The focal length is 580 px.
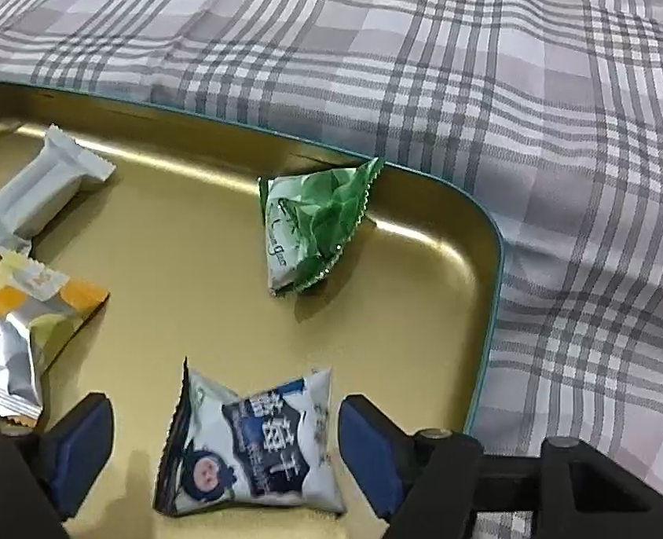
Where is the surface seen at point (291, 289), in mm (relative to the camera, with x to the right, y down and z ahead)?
(-17, 8, 247)

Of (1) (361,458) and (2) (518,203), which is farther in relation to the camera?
(2) (518,203)

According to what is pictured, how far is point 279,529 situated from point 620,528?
0.15m

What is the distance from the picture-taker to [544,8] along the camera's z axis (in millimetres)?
302

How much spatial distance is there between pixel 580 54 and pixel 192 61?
0.20 metres

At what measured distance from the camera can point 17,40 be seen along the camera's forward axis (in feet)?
1.01

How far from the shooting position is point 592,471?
0.269 feet

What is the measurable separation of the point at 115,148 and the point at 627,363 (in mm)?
274

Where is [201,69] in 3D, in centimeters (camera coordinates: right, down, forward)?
(-6.2, -9.9, 27.3)

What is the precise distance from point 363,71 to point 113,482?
208mm

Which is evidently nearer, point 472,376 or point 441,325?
point 472,376

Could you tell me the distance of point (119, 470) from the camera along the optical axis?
20.2cm

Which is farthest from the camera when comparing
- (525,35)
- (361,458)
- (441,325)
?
(525,35)

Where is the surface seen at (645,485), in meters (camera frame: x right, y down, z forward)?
(0.048, 0.032, 0.075)

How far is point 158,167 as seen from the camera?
0.28 m

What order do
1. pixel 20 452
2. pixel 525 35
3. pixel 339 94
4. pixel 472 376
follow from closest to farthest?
pixel 20 452
pixel 472 376
pixel 339 94
pixel 525 35

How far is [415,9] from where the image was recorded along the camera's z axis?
0.997 ft

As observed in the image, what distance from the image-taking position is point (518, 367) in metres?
0.25

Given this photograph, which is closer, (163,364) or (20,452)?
(20,452)

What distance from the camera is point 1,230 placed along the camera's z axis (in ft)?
0.77

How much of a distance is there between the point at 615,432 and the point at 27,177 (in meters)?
0.29

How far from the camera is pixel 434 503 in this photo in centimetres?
7.3

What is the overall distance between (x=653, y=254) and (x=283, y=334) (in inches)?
6.37
